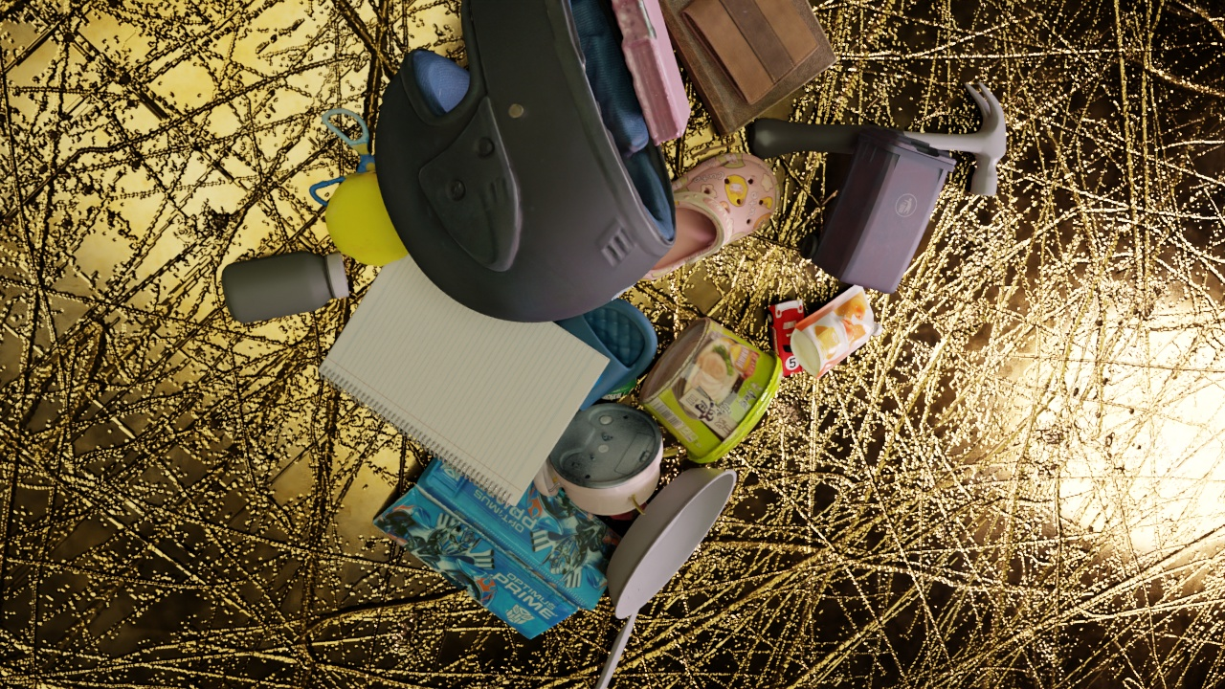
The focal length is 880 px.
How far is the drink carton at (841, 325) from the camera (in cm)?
100.7
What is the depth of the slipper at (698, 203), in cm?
92.3
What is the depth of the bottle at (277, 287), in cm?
84.6
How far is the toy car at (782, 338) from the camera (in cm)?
100.8
